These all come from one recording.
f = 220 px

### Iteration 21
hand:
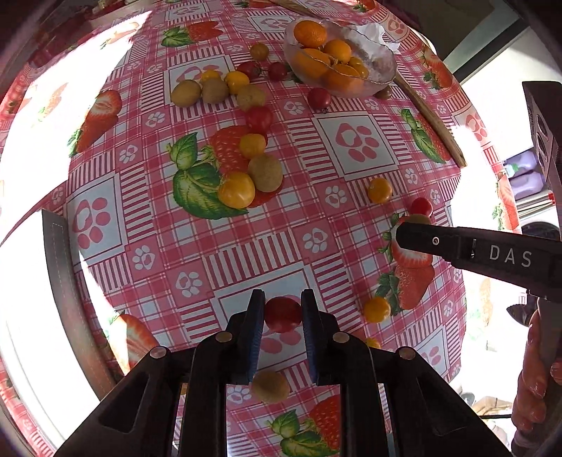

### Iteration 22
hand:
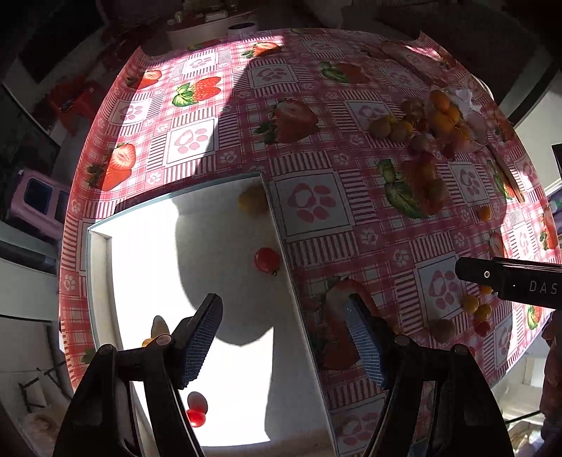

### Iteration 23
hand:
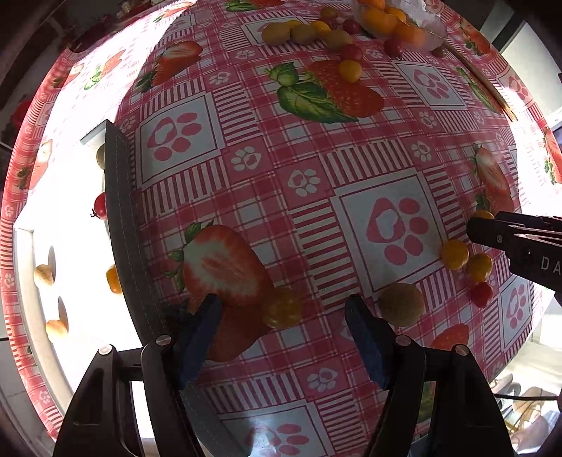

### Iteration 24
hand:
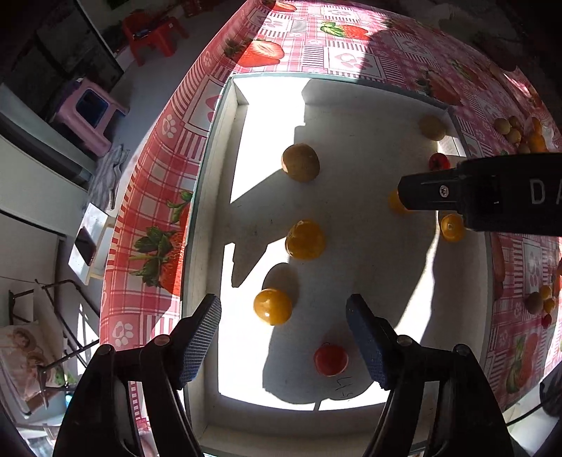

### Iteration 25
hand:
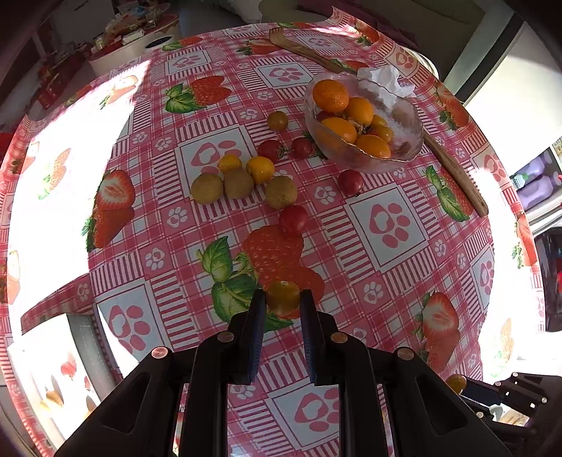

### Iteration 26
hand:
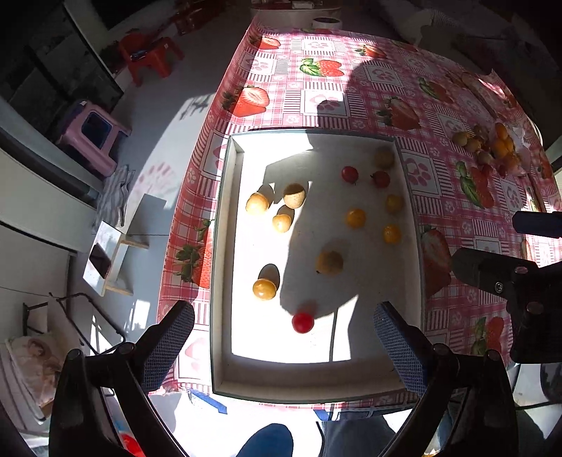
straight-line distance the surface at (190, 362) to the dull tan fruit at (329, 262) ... 18.8 cm
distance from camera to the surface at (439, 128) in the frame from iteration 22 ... 22.5 cm
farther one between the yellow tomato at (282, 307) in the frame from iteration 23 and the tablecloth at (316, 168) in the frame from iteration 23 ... the tablecloth
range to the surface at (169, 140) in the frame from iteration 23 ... 13.8 cm
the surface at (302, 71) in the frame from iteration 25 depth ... 24.8 cm
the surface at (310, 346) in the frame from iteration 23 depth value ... 11.9 cm
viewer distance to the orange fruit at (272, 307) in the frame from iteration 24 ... 11.9 cm
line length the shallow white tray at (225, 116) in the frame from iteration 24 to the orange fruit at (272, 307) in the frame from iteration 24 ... 14.5 cm
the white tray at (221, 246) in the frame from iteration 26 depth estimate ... 22.3 cm
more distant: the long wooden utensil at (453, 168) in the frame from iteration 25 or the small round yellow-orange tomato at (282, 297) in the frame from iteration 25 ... the long wooden utensil
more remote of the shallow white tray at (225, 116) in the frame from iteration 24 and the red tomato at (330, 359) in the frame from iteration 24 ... the shallow white tray
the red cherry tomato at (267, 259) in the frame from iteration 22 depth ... 18.2 cm
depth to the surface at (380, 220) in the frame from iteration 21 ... 17.2 cm
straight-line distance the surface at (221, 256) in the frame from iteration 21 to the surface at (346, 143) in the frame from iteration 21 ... 14.6 cm
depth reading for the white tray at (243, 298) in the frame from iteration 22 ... 18.7 cm
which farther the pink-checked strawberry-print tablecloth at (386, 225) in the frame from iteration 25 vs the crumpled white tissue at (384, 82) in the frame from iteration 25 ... the crumpled white tissue
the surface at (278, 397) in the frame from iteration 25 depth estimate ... 13.7 cm
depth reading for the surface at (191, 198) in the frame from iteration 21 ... 14.3 cm
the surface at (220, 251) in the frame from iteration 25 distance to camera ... 16.6 cm
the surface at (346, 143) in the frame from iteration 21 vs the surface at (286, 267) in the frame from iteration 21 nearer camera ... the surface at (286, 267) in the frame from iteration 21
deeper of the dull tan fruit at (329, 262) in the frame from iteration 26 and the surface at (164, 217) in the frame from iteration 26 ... the surface at (164, 217) in the frame from iteration 26
